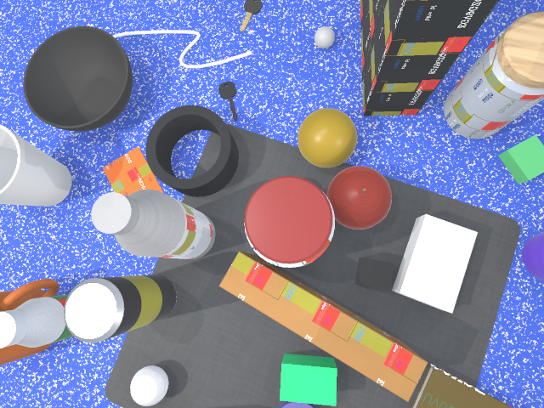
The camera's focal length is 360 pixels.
(1) Estimate the distance that separates the block located at (x=435, y=262) and the box located at (x=325, y=324). [cm]
Solution: around 14.0 centimetres
(2) Determine whether the key located at (x=229, y=94) is located at a distance greater than 70 centimetres from the camera. (yes/no)
Solution: no
(3) How far away does the block located at (x=435, y=262) sit from the point where this was shot in cm?
Solution: around 37.7 centimetres
(4) How far does the camera sit from the box located at (x=325, y=324) in cm?
Solution: around 32.4 centimetres
(5) What's the distance from my viewpoint to the bottle located at (x=154, y=224) in cm?
Solution: around 29.0 centimetres
(6) Estimate the distance from the camera to the spot at pixel (x=159, y=17). [cm]
Solution: around 50.0 centimetres
(7) Now find how far the key located at (x=229, y=94) is from the bottle located at (x=154, y=224). [cm]
Solution: around 24.0 centimetres
(8) What distance separates the spot at pixel (x=117, y=253) from the camera in cm?
Solution: around 44.9 centimetres
